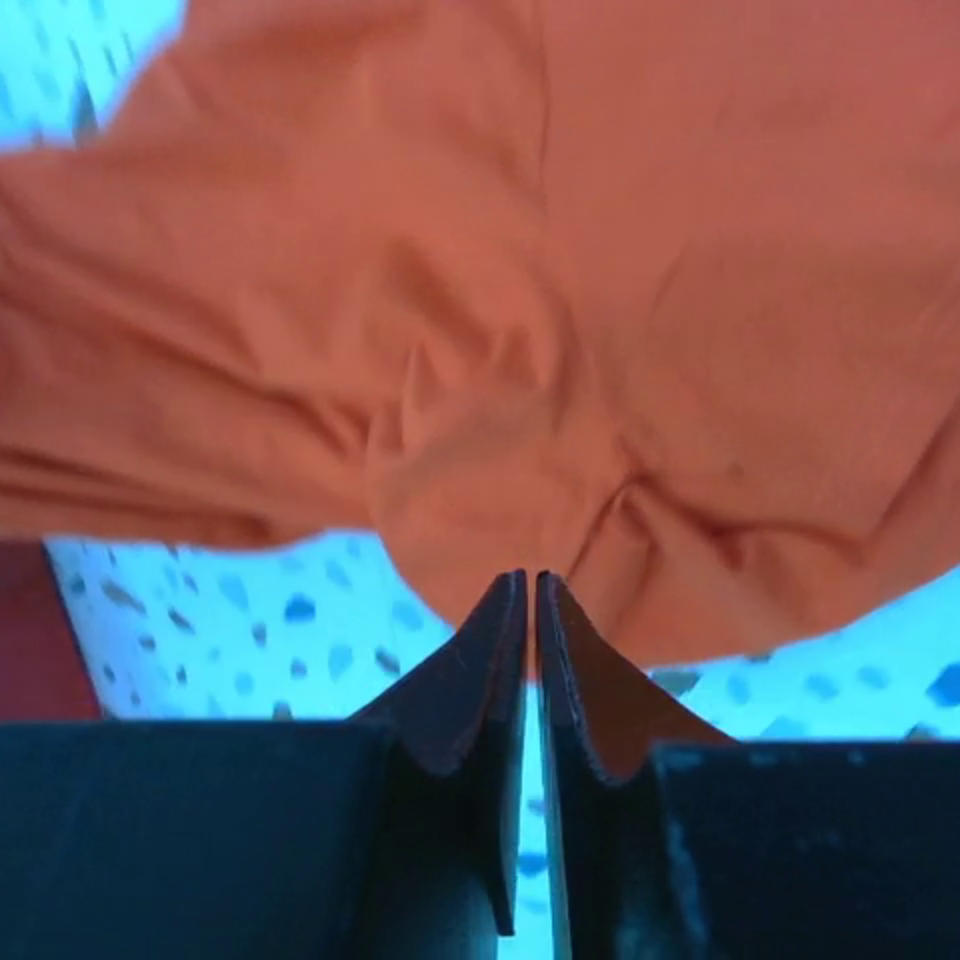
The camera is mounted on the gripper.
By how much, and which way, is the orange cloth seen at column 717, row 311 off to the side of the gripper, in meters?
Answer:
That's 0.050 m to the right.
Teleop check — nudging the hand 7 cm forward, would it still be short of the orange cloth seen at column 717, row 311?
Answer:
Yes
